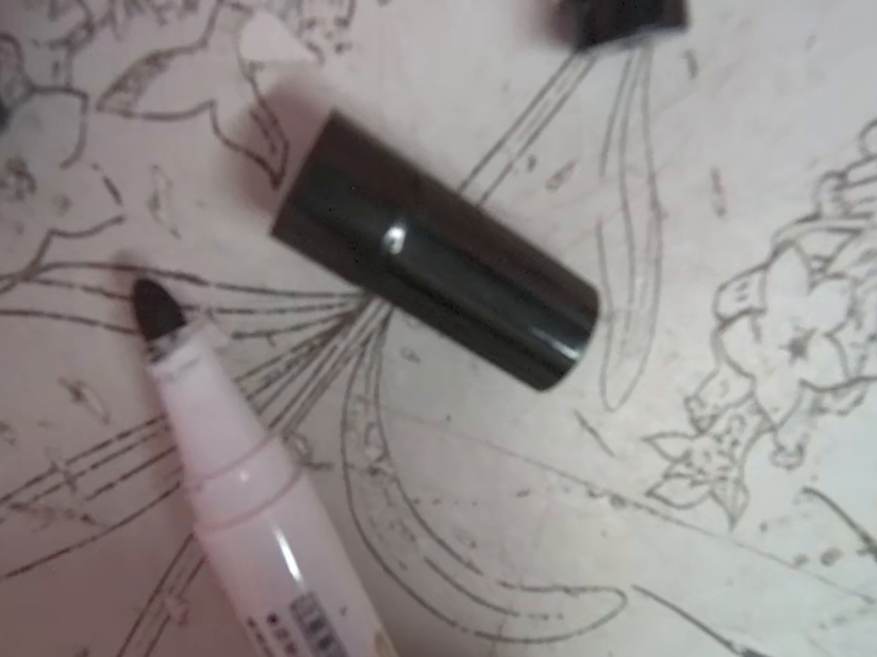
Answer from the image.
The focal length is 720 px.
1. Set the gripper width for the black cap at (368,215): how wide is it in centimeters? Tell me briefly.
Best guess: 1.2 centimetres.
2. Work out how long the black cap at (368,215) is. Use centimeters. Answer in a sentence.
I'd guess 3.3 centimetres.
3. How far is the smooth white pen at (268,539) from me, looking through this camera in centimeters? Tell me briefly.
7.7 centimetres from the camera.
4. I want to know how far the black cap at (368,215) is from the camera. Use centimeters. Answer in a sentence.
It's 7.1 centimetres away.
5. I'd like to know the distance between the black cap at (368,215) and the smooth white pen at (268,539). Use centimeters. Tell me briefly.
Roughly 3.4 centimetres.
